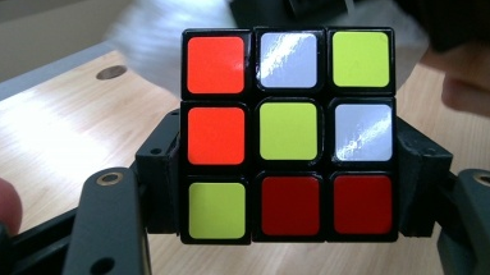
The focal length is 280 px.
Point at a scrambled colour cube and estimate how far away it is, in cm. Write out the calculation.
Location: (288, 136)
Edge pixels: (180, 136), (394, 133)
Size in pixels = √((394 - 180)² + (136 - 133)²) = 214 px
Real size ≈ 6.0 cm
Distance = focal length × real size / size in pixels = 280 × 6.0 / 214 = 7.9 cm
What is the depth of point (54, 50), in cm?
139.0
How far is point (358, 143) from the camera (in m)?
0.077
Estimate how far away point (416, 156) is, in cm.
7.0
